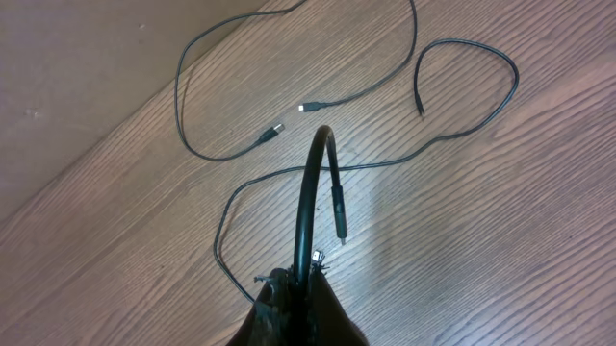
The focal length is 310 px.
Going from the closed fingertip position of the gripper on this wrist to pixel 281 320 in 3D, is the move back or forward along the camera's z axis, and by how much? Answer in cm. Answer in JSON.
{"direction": "back", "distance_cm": 3.1}

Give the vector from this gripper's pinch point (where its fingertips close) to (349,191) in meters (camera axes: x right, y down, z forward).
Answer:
(0.063, -0.006, 0.346)

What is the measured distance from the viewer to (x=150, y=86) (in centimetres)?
50.3

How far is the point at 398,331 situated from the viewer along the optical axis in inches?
16.10

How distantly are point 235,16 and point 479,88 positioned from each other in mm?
375

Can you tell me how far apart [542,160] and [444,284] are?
0.664 feet

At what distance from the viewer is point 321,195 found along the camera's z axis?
0.45 m

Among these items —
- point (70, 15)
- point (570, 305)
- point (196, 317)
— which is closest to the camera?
point (70, 15)

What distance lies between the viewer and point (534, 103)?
406 mm

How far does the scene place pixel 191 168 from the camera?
493 mm

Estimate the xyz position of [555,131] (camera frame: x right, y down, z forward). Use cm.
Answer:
(32.2, -5.2, 39.8)

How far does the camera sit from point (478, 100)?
1.379 feet

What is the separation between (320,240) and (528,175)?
0.29 meters

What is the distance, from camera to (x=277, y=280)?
8.2cm

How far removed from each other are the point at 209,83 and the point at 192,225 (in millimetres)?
228

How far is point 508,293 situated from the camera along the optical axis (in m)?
0.39

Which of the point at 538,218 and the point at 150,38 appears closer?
the point at 538,218

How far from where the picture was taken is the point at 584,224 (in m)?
0.38

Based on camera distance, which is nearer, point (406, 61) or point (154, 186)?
point (406, 61)

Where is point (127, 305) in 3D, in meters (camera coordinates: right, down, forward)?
(-0.281, 0.212, 0.490)

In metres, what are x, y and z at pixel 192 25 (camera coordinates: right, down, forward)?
(-0.166, -0.214, 0.454)

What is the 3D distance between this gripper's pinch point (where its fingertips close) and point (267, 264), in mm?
376

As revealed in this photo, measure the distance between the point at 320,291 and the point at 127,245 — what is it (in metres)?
0.52

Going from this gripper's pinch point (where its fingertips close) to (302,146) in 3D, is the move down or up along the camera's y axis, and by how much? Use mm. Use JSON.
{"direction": "up", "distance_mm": 72}

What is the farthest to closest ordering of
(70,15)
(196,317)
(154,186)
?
(154,186)
(196,317)
(70,15)

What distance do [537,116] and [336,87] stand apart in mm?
269
